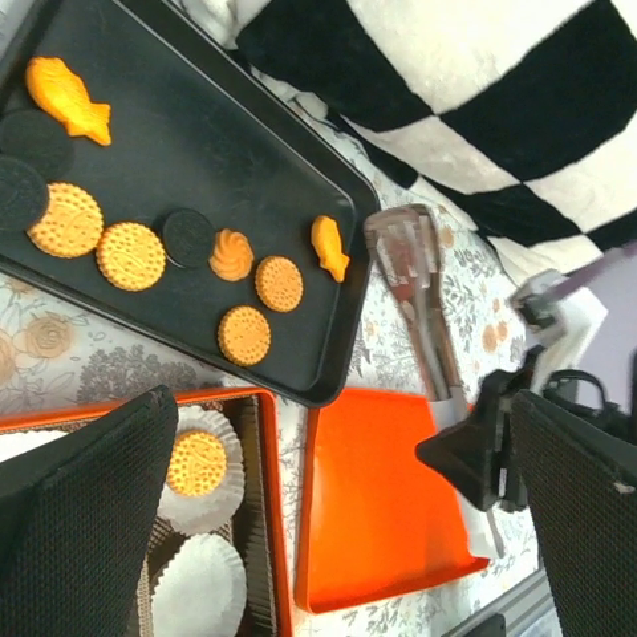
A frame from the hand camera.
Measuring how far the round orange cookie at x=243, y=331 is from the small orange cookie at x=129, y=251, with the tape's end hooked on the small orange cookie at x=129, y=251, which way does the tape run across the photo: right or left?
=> right
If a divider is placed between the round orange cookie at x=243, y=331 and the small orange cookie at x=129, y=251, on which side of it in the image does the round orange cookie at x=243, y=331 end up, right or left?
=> right
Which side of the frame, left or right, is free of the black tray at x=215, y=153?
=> right
